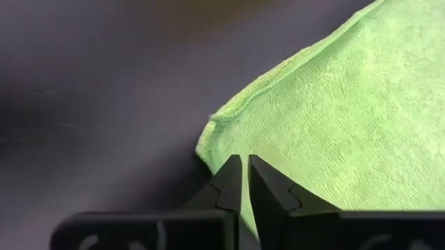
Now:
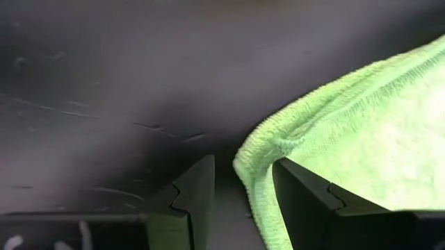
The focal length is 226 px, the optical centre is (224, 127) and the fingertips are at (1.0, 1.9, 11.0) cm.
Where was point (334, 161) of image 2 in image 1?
[285, 134]
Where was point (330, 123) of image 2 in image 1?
[269, 102]
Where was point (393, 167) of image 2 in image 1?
[342, 131]
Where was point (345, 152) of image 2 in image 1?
[293, 124]
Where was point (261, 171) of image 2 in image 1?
[214, 147]
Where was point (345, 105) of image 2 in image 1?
[274, 84]
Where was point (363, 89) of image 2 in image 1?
[288, 70]
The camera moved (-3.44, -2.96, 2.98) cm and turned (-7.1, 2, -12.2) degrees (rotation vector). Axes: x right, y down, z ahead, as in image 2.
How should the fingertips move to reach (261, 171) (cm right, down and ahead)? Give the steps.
Match in image 1: (214, 147)
Lens distortion: small
With the camera's turn undone = (214, 147) rotated by (7.1, -2, 12.2) degrees = (205, 116)
Parallax in x = 205 − 261 = -56 px
Pixels from centre = 205 − 224 = -19 px
Depth = (focal length × move right − pixels from centre × move ahead) ÷ parallax = (226 × (-3.44) − (-19) × 2.98) ÷ (-56) = (-777.44 − (-56.62)) ÷ (-56) = -720.82 ÷ (-56) = 12.9 cm
Right of the camera = (x − centre x) × depth ÷ focal length = (261 − 224) × 12.9 ÷ 226 = 2.1 cm
Down from the camera = (y − centre y) × depth ÷ focal length = (171 − 127) × 12.9 ÷ 226 = 2.5 cm
Offset = (right, down, depth) − fingertips = (2.1, 2.5, 12.9) − (1.0, 1.9, 11.0) = (1.1, 0.6, 1.9) cm
Between the fingers? no
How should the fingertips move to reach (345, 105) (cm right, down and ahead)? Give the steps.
Match in image 1: (274, 84)
Lens distortion: small
With the camera's turn undone = (274, 84) rotated by (7.1, -2, 12.2) degrees = (278, 66)
Parallax in x = 278 − 345 = -67 px
Pixels from centre = 278 − 224 = 54 px
Depth = (focal length × move right − pixels from centre × move ahead) ÷ parallax = (226 × (-3.44) − 54 × 2.98) ÷ (-67) = (-777.44 − 160.92) ÷ (-67) = -938.36 ÷ (-67) = 14.0 cm
Right of the camera = (x − centre x) × depth ÷ focal length = (345 − 224) × 14.0 ÷ 226 = 7.5 cm
Down from the camera = (y − centre y) × depth ÷ focal length = (105 − 127) × 14.0 ÷ 226 = -1.4 cm
Offset = (right, down, depth) − fingertips = (7.5, -1.4, 14.0) − (1.0, 1.9, 11.0) = (6.5, -3.3, 3.0) cm
Between the fingers? no
